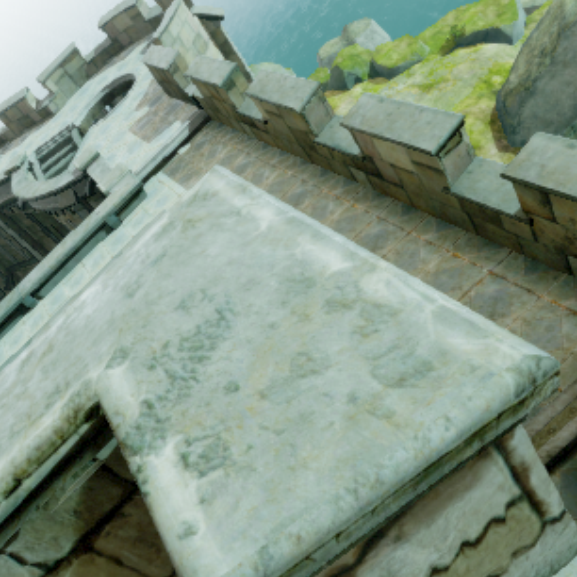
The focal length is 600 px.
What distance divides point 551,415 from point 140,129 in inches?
655

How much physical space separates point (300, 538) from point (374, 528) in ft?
0.59

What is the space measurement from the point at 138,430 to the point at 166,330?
0.29 m

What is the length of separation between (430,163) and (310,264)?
8.69m

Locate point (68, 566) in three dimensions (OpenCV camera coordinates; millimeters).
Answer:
(-578, 732, 1464)

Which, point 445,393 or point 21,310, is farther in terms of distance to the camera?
point 21,310

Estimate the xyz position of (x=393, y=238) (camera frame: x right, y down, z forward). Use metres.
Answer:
(1.77, -0.84, 11.22)

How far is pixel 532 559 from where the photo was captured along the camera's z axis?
4.53 feet

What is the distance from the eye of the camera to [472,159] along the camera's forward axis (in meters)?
9.75

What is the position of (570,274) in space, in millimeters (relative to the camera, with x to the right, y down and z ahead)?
(3755, -143, 8949)

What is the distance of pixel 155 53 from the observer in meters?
19.2

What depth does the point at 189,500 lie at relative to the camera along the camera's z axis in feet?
3.26

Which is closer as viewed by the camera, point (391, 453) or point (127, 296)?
point (391, 453)

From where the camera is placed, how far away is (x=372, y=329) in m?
1.16

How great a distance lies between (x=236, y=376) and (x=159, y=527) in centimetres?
33

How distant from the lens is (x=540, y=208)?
8274 mm

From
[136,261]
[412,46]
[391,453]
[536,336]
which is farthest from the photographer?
[412,46]

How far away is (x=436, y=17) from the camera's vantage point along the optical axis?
62953 mm

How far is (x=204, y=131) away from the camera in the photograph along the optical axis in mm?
18318

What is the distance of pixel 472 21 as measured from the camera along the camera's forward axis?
31.1 m

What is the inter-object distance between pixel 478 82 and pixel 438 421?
1187 inches

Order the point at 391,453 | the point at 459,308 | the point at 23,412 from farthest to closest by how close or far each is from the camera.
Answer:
the point at 23,412 > the point at 459,308 > the point at 391,453

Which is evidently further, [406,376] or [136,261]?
[136,261]
